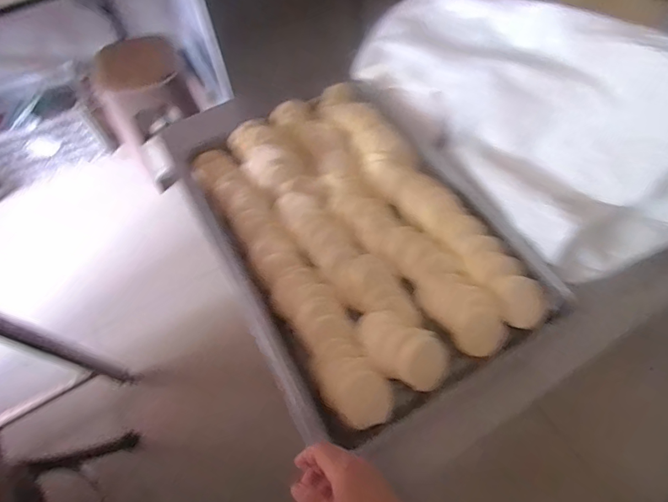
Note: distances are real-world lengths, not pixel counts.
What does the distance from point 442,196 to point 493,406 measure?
320 millimetres

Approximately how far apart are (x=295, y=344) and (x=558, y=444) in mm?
1201

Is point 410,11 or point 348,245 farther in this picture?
point 410,11

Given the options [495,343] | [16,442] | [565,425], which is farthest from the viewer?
[565,425]

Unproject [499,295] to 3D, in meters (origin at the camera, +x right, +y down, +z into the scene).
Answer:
(0.228, 0.061, 0.553)

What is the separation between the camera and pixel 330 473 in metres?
0.389

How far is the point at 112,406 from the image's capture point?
4.399 ft

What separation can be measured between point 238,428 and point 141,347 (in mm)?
476

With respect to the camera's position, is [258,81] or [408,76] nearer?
[408,76]

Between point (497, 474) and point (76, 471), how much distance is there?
1.271 m

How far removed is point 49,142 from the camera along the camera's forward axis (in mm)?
1630

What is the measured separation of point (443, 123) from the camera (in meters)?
0.725

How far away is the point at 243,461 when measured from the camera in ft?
4.543

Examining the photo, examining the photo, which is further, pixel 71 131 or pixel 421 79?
pixel 71 131

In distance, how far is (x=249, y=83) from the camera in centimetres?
156.9

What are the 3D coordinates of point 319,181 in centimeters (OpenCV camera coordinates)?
(-2.4, -11.7, 68.6)

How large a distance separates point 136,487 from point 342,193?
1.084 m

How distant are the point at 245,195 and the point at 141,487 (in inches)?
39.68

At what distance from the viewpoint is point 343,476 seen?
0.381 metres

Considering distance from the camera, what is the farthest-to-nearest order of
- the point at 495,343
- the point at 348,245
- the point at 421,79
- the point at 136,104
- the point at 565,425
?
the point at 136,104 → the point at 565,425 → the point at 421,79 → the point at 348,245 → the point at 495,343

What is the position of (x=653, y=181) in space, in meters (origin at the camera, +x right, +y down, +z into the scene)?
(0.405, -0.088, 0.509)

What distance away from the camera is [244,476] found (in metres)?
1.378

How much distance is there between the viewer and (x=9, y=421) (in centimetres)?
112.4
